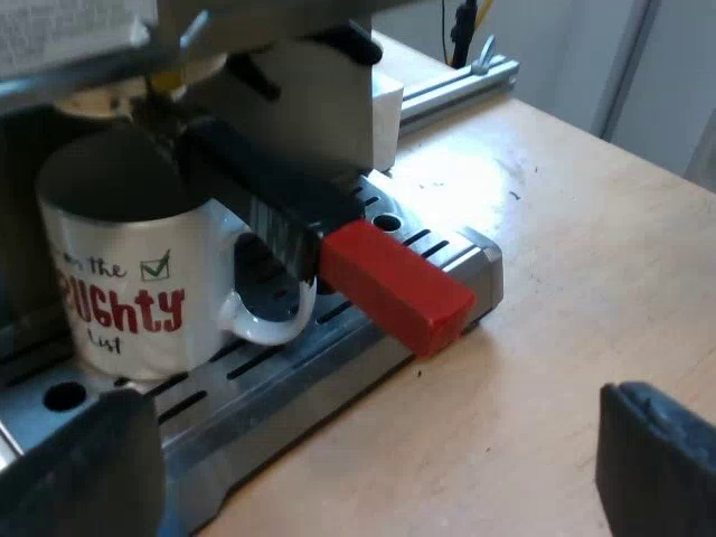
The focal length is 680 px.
Operator: Who is nearer to the camera, the table at pixel x=559, y=280 or the tray at pixel x=336, y=359?
Robot: Pretty sure it's the tray.
Operator: So how far away from us is the mug at pixel x=134, y=280 in this picture (cm)?
Robot: Roughly 28.5 cm from the viewpoint.
Operator: camera to the red-ended handle at pixel x=393, y=285 distance pls
(Unit: cm)
Robot: It's about 19.1 cm away.
Operator: How much larger is the depth of point x=36, y=215 than that of point x=339, y=256 (cm)?
Robot: Around 12.3 cm, I think.
Operator: Is point x=196, y=401 out past 20 cm from the camera? True or false?
Robot: True.
Operator: From this vantage point, how far off is point x=283, y=407 (cm)?
Robot: 33.5 cm or so.
Operator: Does point x=128, y=369 fall at a range of less than 21 cm from the camera? True or false?
Robot: False.
